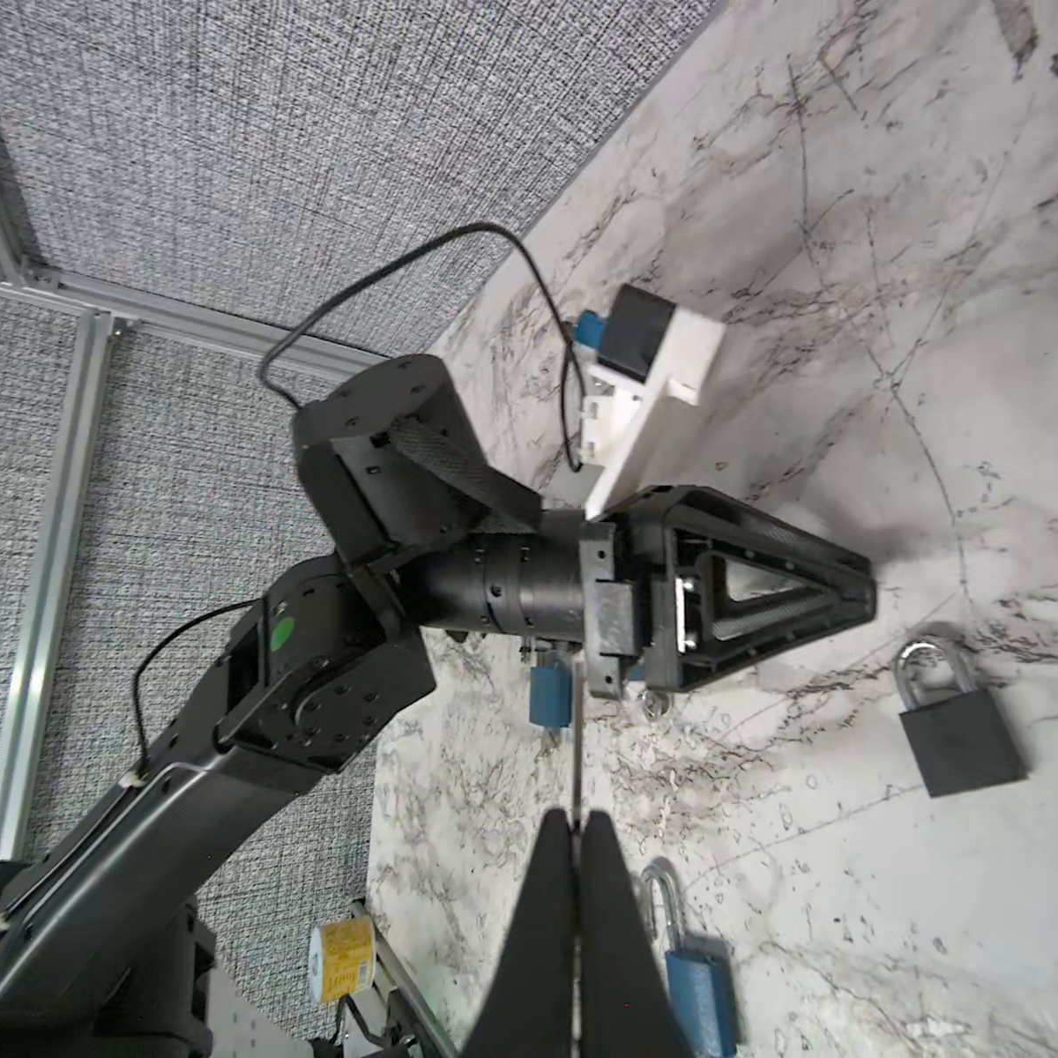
(1) How broad is the black padlock located at (x=964, y=747)? Use centimeters. Leave out the unit.
Solution: 3.1
(2) From the camera, how far is the black padlock located at (x=964, y=747)? Use centimeters. Leave out the unit.
Solution: 20.4
